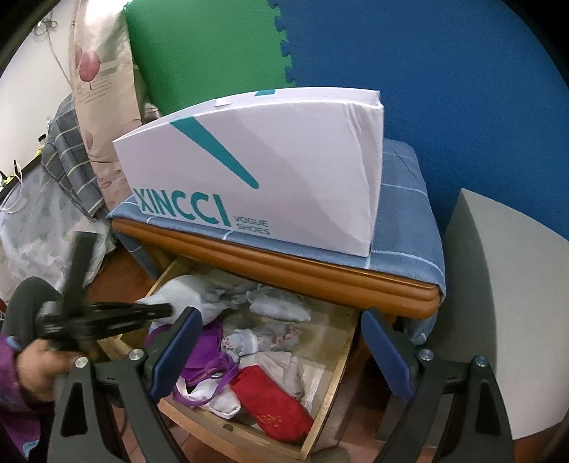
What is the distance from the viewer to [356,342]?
28.5 cm

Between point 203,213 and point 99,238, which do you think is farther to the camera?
point 99,238

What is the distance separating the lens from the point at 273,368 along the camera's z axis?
260 millimetres

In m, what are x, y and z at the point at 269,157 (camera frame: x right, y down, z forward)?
(-0.007, -0.057, 0.132)

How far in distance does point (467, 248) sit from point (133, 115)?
971mm

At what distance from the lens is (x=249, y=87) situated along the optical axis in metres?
0.491

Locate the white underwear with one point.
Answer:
[185,292]

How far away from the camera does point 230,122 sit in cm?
12.2

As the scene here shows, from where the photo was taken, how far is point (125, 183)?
63.6 centimetres

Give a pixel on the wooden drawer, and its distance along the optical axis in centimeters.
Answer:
(325,409), 20.3 centimeters

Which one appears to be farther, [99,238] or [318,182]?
[99,238]

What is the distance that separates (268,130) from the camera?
0.119 m

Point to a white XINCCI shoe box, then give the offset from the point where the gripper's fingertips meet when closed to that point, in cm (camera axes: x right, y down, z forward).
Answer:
(271,178), offset (-0.7, -8.2, 1.5)

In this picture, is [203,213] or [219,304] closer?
[203,213]

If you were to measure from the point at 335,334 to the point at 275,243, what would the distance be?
0.773 feet

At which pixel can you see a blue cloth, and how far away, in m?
[409,228], 0.180 m

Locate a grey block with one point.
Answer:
(505,303)

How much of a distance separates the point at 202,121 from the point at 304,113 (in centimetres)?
7.2

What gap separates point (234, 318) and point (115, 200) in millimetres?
685

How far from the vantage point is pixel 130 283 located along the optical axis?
2.727ft

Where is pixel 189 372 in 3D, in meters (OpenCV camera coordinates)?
(-0.126, 0.174, 0.249)

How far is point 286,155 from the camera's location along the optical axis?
0.417ft
